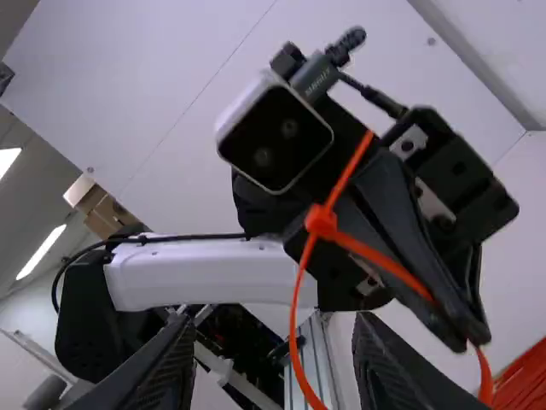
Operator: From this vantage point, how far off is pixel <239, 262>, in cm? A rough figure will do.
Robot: Close to 27 cm.
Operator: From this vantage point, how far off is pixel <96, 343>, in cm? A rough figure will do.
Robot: Close to 29 cm.
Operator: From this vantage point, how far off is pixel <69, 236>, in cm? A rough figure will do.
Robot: Close to 420 cm.
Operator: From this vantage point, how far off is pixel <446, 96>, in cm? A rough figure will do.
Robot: Close to 73 cm.
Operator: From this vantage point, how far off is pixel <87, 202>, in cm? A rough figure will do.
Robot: Close to 281 cm.
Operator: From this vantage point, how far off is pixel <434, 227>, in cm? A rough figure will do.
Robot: Close to 15 cm.
